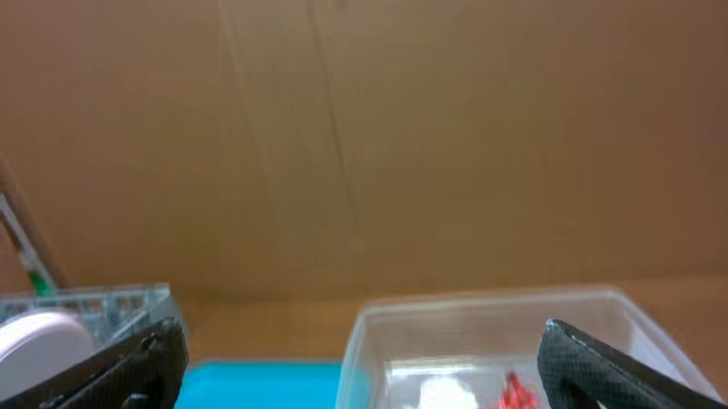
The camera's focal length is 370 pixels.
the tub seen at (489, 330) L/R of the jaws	right
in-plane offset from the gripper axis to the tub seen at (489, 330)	right 16.3 cm, down 27.3 cm
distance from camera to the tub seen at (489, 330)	47.2 cm
